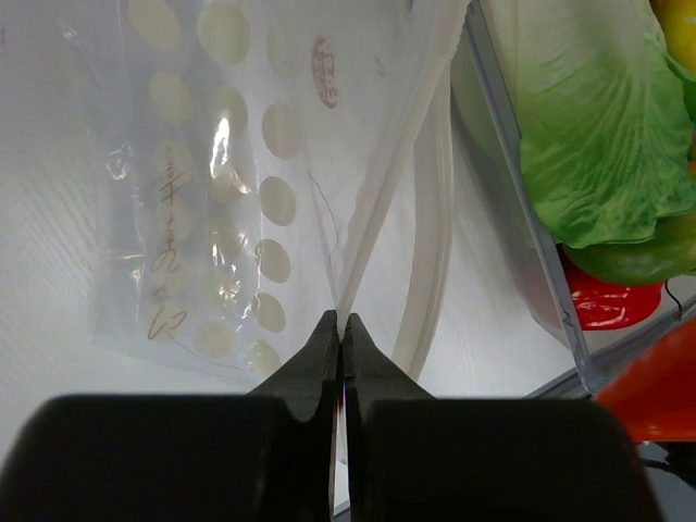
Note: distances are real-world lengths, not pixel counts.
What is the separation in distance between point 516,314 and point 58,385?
343 millimetres

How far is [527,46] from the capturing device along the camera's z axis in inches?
7.36

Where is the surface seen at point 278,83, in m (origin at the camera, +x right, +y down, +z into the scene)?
(-0.038, -0.098, 0.227)

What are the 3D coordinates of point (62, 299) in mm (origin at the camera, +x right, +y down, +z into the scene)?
(-157, 19, 230)

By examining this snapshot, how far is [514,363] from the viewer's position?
1.303 ft

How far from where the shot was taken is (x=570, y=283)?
0.307 m

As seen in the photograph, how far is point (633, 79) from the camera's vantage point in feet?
0.612

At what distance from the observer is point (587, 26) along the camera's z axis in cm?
18.1

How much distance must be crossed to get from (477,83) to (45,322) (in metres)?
0.263

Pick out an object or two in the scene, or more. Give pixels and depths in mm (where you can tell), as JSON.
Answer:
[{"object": "lettuce", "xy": [587, 131], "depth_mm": 197}, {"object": "whitish zipper", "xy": [383, 204]}, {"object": "zip-top bag", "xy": [208, 218], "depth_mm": 237}]

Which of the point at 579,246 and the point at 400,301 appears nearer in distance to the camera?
the point at 579,246

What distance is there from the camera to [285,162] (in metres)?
0.241

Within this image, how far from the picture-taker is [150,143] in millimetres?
218

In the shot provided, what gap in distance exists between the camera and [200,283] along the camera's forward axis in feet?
0.812

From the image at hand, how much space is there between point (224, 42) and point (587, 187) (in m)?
0.195

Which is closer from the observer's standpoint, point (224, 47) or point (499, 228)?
point (224, 47)

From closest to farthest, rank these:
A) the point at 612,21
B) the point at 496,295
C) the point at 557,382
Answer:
the point at 612,21
the point at 496,295
the point at 557,382

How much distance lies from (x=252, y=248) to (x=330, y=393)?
0.180 metres
